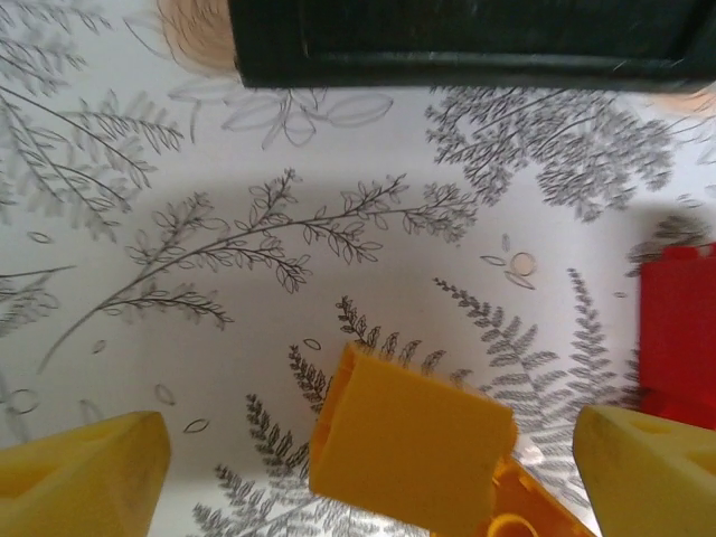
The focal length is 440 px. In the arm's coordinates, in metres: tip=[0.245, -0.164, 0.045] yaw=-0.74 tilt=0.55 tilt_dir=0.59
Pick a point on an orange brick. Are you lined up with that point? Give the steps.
Orange brick: pixel (408, 448)
Where the gripper would land: (370, 428)
Offset right in the picture ~ 0.008 m
Offset up in the picture ~ -0.005 m
Picture right, in the arm's axes = (cos(yaw), sin(yaw)) = (cos(-0.74), sin(-0.74)) = (0.738, -0.674)
Picture up, in the arm's axes = (-sin(yaw), cos(yaw)) = (0.674, 0.738)
Move = offset right * picture right + offset up * picture up = 0.008 * (0.738, -0.674) + (-0.005) * (0.674, 0.738) = (0.003, -0.009) m
New position = tip + move = (0.245, -0.164) + (0.003, -0.009) = (0.248, -0.173) m
Length of the move = sqrt(0.003**2 + (-0.009)**2) = 0.009 m
Lined up (within 0.02 m)? 0.009 < 0.02, so yes
